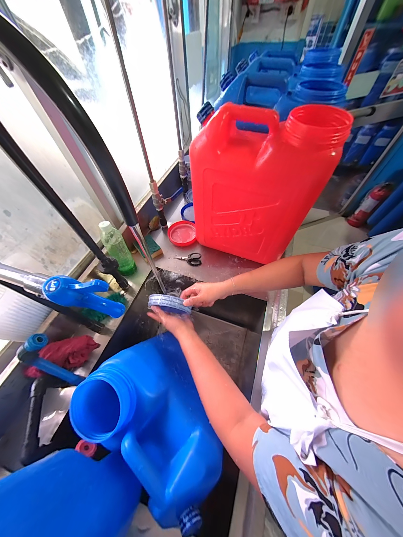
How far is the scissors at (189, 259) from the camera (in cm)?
66.9
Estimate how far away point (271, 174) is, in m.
0.433
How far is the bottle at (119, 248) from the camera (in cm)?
58.5
